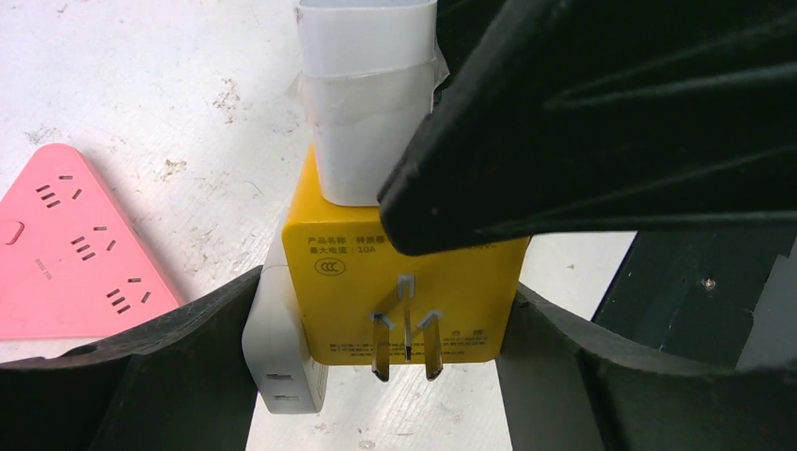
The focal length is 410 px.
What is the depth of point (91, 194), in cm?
27.1
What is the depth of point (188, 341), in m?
0.087
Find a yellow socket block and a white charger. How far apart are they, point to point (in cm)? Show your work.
Yellow socket block: pixel (358, 281), depth ~ 10.4 cm
White charger: pixel (289, 375), depth ~ 11.8 cm
Gap across the image ~ 3.6 cm
Depth gap = 11.8 - 10.4 = 1.4 cm
Distance = sqrt(gap across the image**2 + depth gap**2) = sqrt(3.6**2 + 1.4**2) = 3.9 cm
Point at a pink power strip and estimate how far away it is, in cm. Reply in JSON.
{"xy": [84, 286], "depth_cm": 25.7}
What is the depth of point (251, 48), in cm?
33.2
